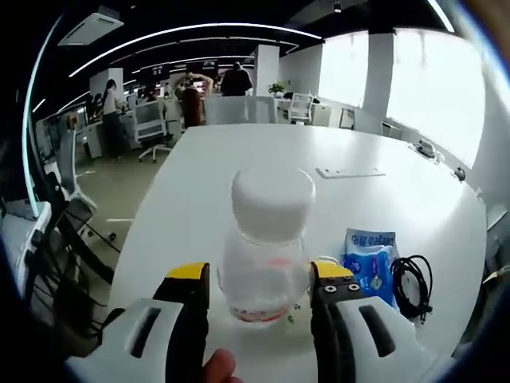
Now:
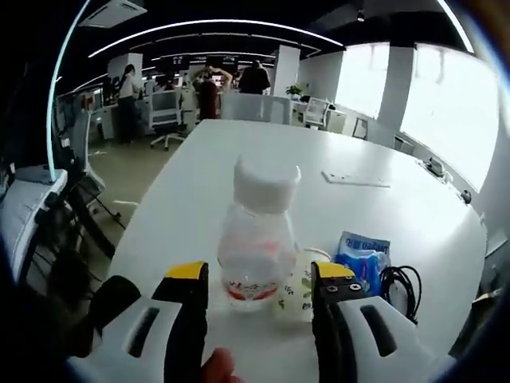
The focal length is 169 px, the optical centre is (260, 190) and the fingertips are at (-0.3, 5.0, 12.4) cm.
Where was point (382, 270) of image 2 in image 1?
[392, 262]
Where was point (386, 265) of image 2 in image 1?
[395, 257]
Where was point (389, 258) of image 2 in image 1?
[396, 250]
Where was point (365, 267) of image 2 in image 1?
[375, 263]
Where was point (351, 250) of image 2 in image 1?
[358, 247]
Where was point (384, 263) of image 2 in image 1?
[393, 256]
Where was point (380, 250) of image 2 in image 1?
[387, 243]
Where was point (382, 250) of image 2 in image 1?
[389, 243]
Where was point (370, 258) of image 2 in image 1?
[380, 253]
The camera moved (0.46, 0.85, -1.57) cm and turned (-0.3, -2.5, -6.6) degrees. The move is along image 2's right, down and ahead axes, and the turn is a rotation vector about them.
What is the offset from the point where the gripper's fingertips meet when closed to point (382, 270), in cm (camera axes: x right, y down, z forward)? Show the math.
Same point in image 1: (392, 262)
Lens distortion: too large to triangulate
Depth by eye ~ 18.3 cm
Right of the camera ~ 18.6 cm
Down from the camera ~ 12.1 cm
Offset = (right, down, depth) - fingertips = (18.6, 12.1, 18.3) - (-0.3, 5.0, 12.4) = (18.9, 7.1, 5.9) cm
Is that point where the fingertips would close? no
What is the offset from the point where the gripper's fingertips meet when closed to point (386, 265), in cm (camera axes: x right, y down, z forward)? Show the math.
Same point in image 1: (395, 257)
Lens distortion: too large to triangulate
Depth by eye ~ 19.2 cm
Right of the camera ~ 20.2 cm
Down from the camera ~ 12.0 cm
Offset = (right, down, depth) - fingertips = (20.2, 12.0, 19.2) - (-0.3, 5.0, 12.4) = (20.5, 7.0, 6.8) cm
Is that point where the fingertips would close? no
